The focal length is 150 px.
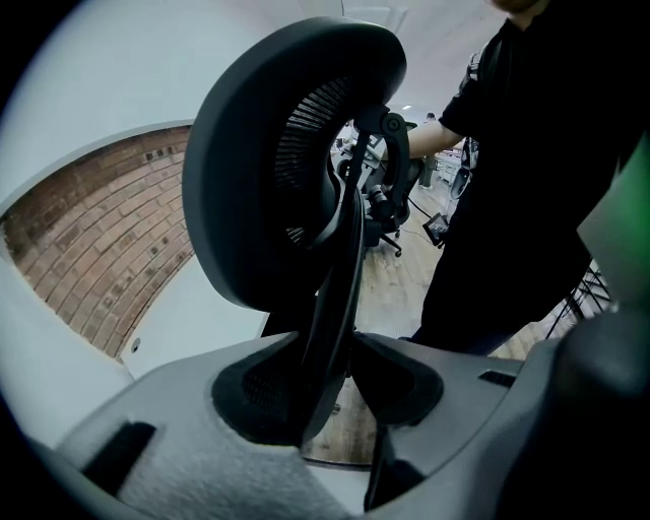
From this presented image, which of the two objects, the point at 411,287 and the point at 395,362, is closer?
the point at 395,362

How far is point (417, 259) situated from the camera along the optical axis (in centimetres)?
152.4

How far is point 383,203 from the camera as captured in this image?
35.4 cm

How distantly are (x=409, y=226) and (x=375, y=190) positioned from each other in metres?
1.958

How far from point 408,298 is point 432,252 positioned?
0.760 metres

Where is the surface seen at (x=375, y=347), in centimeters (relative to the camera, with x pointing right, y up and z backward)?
(2.6, -4.7, -7.1)

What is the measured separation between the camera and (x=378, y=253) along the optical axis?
5.517ft

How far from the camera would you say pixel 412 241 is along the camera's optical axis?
1766mm

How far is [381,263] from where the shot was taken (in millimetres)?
1560

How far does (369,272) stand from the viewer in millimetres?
1488

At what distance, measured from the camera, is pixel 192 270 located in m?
0.631

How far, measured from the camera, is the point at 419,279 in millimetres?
1327

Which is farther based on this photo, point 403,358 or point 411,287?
point 411,287

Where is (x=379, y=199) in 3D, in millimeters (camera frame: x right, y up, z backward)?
(132, 146, -356)

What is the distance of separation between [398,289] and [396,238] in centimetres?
82.1

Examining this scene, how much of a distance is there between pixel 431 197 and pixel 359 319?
121.53 inches

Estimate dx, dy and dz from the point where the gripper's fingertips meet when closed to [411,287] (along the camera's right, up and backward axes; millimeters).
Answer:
(767, -218, -1161)

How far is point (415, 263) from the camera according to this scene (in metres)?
1.484

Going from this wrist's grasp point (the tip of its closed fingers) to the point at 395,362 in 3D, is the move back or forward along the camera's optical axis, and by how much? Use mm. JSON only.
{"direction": "back", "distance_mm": 55}

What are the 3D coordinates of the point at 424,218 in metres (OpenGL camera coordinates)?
(1.528, 0.614, -2.125)

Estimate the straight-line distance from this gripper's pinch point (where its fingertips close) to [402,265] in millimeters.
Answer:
1588

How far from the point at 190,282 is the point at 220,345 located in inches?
16.18

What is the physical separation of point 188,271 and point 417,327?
4.967ft
